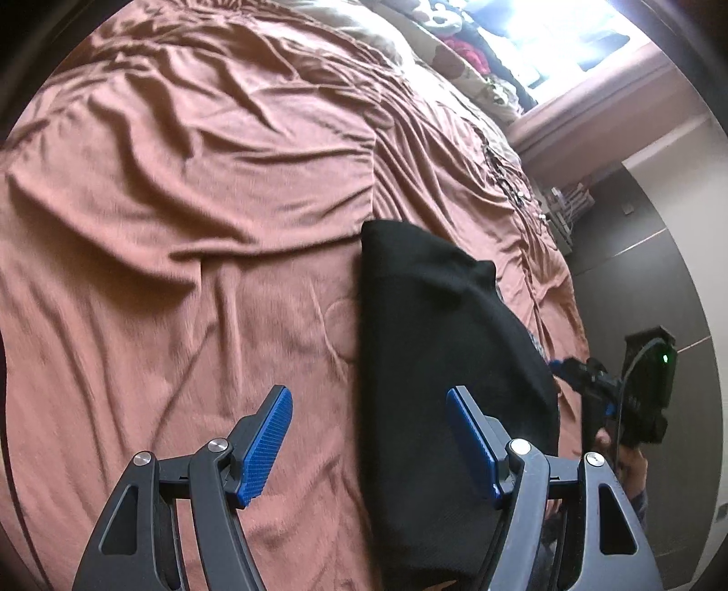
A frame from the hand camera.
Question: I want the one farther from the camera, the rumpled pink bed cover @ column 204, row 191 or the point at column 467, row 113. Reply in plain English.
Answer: The point at column 467, row 113 is further away.

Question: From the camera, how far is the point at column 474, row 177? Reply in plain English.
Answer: That's 0.474 m.

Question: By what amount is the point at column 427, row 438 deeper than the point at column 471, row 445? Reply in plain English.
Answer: About 0.113 m.

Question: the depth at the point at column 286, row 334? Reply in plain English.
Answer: About 0.185 m.

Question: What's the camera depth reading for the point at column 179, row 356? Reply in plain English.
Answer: Its depth is about 0.128 m.

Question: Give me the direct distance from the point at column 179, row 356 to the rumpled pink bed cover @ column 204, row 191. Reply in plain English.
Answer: approx 0.133 m

